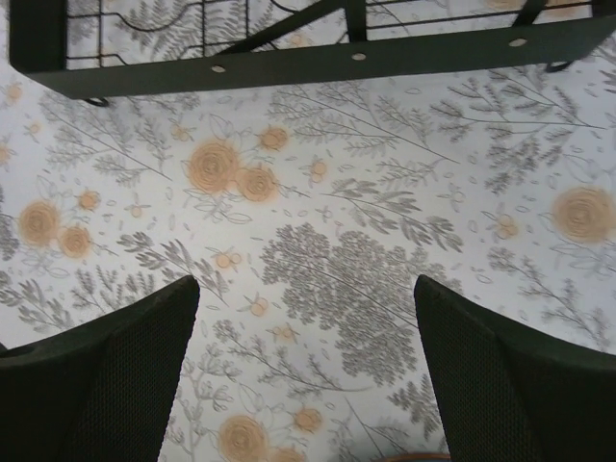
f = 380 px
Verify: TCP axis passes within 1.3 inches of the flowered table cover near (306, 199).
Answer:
No.
